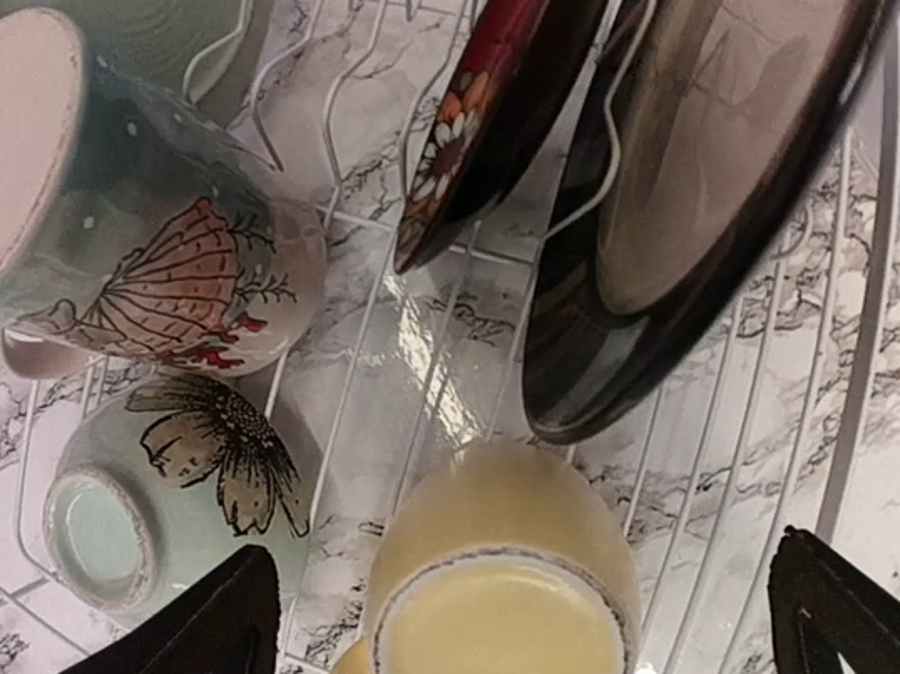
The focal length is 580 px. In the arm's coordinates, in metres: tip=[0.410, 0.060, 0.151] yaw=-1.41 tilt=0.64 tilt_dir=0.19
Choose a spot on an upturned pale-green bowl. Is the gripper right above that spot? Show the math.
Upturned pale-green bowl: at (136, 514)
Spot straight below the gripper: (521, 562)
Error right in the image ≈ -0.124 m
Error up in the image ≈ -0.008 m, ignoring height (the point only appears above the landing spot because of the viewpoint)
Image right, in the arm's axes = (cos(yaw), sin(yaw)) = (cos(-1.41), sin(-1.41)) = (0.160, -0.987)
Image up, in the arm's axes = (-sin(yaw), cos(yaw)) = (0.987, 0.160)
Move = error right × image right + error up × image up = -0.124 × (0.160, -0.987) + (-0.008) × (0.987, 0.160) = (-0.028, 0.121) m
Goal = tip + move = (0.410, 0.060) + (-0.028, 0.121) = (0.382, 0.181) m
Length of the move = √((-0.028)² + 0.121²) = 0.124 m
Lined up (within 0.02 m)? 0.124 ≥ 0.02, so no
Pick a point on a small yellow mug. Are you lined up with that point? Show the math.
Small yellow mug: at (497, 614)
Spot straight below the gripper: (521, 562)
Error right in the image ≈ -0.005 m
Error up in the image ≈ -0.011 m
Image right, in the arm's axes = (cos(yaw), sin(yaw)) = (cos(-1.41), sin(-1.41)) = (0.160, -0.987)
Image up, in the arm's axes = (-sin(yaw), cos(yaw)) = (0.987, 0.160)
Move = error right × image right + error up × image up = -0.005 × (0.160, -0.987) + (-0.011) × (0.987, 0.160) = (-0.012, 0.003) m
Goal = tip + move = (0.410, 0.060) + (-0.012, 0.003) = (0.398, 0.063) m
Length of the move = √((-0.012)² + 0.003²) = 0.012 m
Lined up (within 0.02 m)? 0.012 < 0.02, so yes
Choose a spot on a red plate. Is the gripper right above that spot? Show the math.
Red plate: at (504, 94)
Spot straight below the gripper: (521, 562)
Error right in the image ≈ -0.003 m
Error up in the image ≈ 0.096 m
Image right, in the arm's axes = (cos(yaw), sin(yaw)) = (cos(-1.41), sin(-1.41)) = (0.160, -0.987)
Image up, in the arm's axes = (-sin(yaw), cos(yaw)) = (0.987, 0.160)
Move = error right × image right + error up × image up = -0.003 × (0.160, -0.987) + 0.096 × (0.987, 0.160) = (0.094, 0.018) m
Goal = tip + move = (0.410, 0.060) + (0.094, 0.018) = (0.504, 0.078) m
Length of the move = √(0.094² + 0.018²) = 0.096 m
Lined up (within 0.02 m)? 0.096 ≥ 0.02, so no
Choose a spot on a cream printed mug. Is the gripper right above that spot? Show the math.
Cream printed mug: at (153, 228)
Spot straight below the gripper: (521, 562)
Error right in the image ≈ -0.087 m
Error up in the image ≈ 0.071 m
Image right, in the arm's axes = (cos(yaw), sin(yaw)) = (cos(-1.41), sin(-1.41)) = (0.160, -0.987)
Image up, in the arm's axes = (-sin(yaw), cos(yaw)) = (0.987, 0.160)
Move = error right × image right + error up × image up = -0.087 × (0.160, -0.987) + 0.071 × (0.987, 0.160) = (0.056, 0.097) m
Goal = tip + move = (0.410, 0.060) + (0.056, 0.097) = (0.466, 0.157) m
Length of the move = √(0.056² + 0.097²) = 0.112 m
Lined up (within 0.02 m)? 0.112 ≥ 0.02, so no
